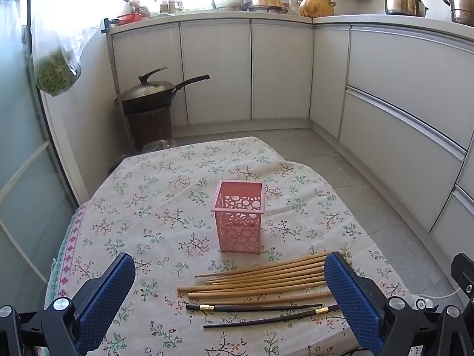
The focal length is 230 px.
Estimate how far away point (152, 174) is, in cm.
59.7
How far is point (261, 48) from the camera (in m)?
1.176
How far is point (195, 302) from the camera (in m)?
0.314
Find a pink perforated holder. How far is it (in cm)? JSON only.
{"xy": [238, 216], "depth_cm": 33.9}
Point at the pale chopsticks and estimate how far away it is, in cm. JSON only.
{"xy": [261, 279], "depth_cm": 34.2}
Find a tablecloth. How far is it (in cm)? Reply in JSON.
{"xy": [163, 216], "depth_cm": 47.3}
